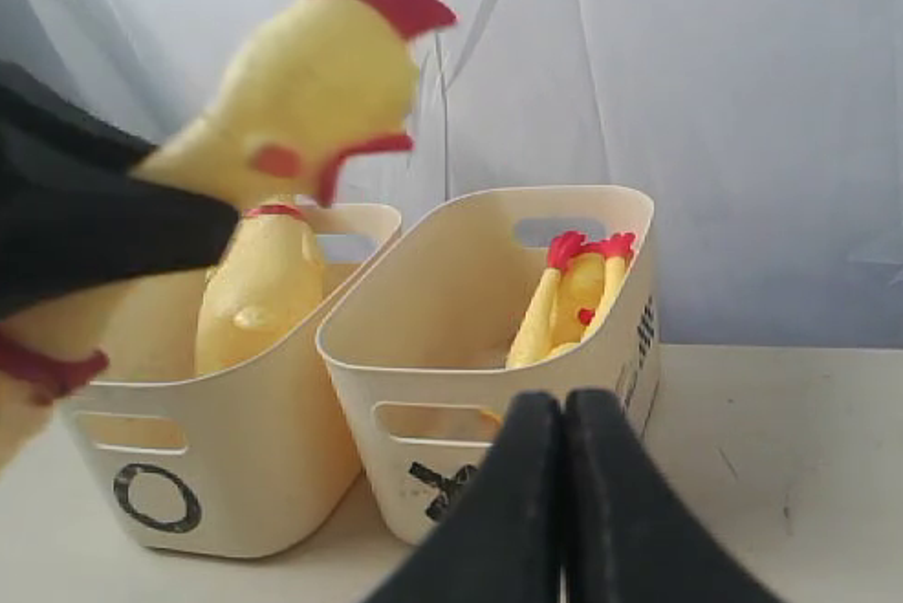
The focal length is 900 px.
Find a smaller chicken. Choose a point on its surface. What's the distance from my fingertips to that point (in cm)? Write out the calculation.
Where the fingertips would meet: at (559, 455), depth ≈ 12.0 cm
Smaller chicken: at (266, 285), depth ≈ 62.2 cm
Forward = object depth - fingertip depth = 62.2 - 12.0 = 50.2 cm
Right of the fingertips ≈ -20.3 cm
Down from the fingertips ≈ 1.6 cm
Straight-line distance = √(forward² + right² + down²) = √(50.2² + (-20.3)² + 1.6²) = 54.2 cm
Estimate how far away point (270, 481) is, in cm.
54.4
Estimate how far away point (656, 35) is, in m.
0.73
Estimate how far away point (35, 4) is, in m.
0.92
